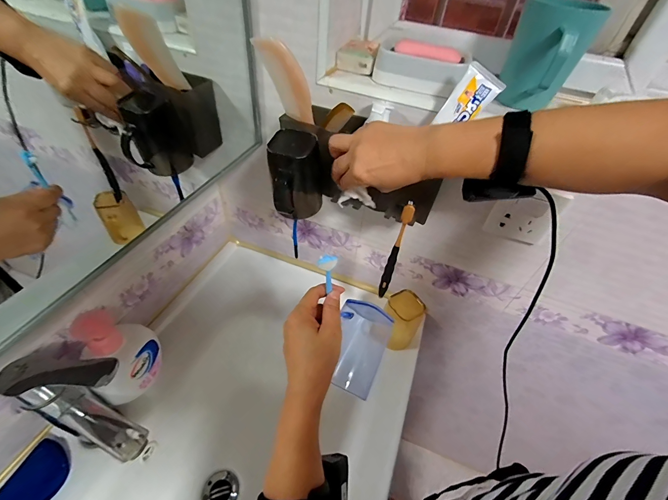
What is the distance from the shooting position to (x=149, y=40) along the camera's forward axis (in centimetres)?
38.3

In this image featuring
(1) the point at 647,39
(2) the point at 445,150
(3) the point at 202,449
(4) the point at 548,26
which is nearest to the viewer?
(2) the point at 445,150

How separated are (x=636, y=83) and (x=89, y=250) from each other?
3.828ft

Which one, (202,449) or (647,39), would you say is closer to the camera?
(647,39)

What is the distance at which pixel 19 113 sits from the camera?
72.0cm

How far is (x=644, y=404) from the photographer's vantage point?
0.597 metres

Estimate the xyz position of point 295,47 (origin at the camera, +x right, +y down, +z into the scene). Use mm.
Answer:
(-50, -266, 412)

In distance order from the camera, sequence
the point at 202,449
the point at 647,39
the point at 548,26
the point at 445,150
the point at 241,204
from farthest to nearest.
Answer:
the point at 241,204 → the point at 202,449 → the point at 647,39 → the point at 548,26 → the point at 445,150

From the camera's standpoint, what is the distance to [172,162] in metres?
0.500

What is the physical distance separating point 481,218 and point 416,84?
0.706 ft

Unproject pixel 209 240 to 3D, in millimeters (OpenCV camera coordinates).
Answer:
(-271, -21, 680)

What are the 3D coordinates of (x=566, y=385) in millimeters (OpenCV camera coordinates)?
(498, 289, 644)

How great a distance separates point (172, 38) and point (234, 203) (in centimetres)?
28.6

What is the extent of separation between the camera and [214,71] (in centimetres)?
47.6

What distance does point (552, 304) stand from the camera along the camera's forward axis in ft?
1.733

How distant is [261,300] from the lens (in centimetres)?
62.7

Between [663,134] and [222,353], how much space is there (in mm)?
641

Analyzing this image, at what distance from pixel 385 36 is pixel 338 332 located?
43.6cm

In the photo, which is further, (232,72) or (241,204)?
(241,204)

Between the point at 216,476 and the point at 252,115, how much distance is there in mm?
598

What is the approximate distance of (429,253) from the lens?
553mm

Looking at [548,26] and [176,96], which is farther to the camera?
[176,96]

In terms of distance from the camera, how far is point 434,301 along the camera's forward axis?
625 millimetres
